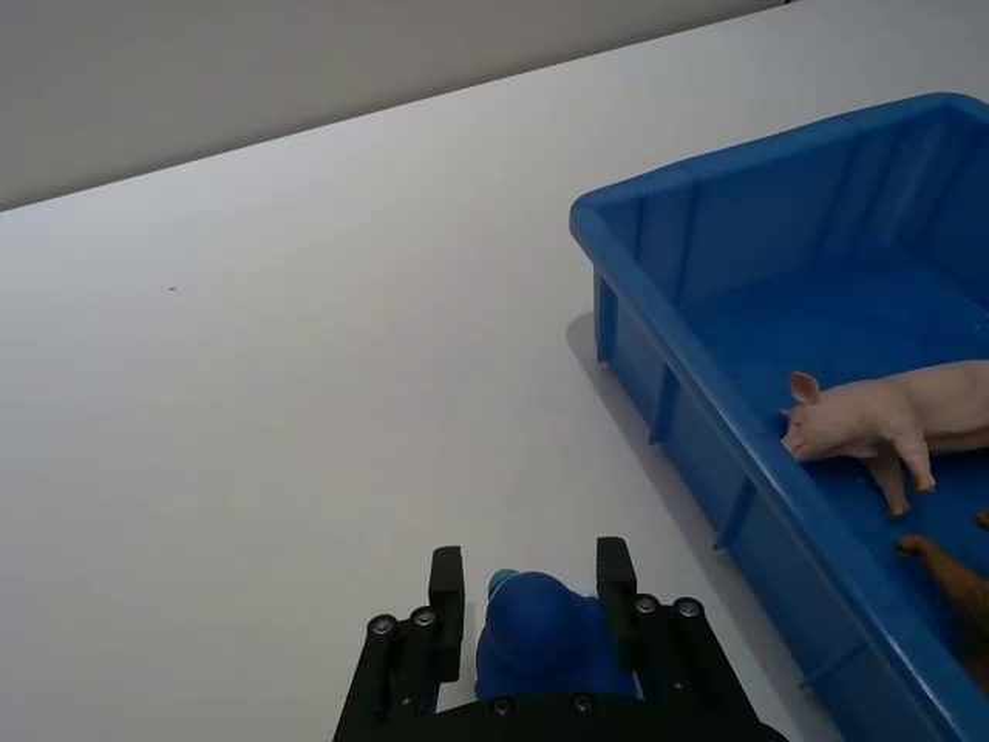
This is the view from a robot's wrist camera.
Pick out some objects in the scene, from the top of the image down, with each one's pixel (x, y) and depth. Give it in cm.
1. blue plastic bin: [850, 246]; 28.0 cm
2. pink toy pig: [910, 416]; 19.2 cm

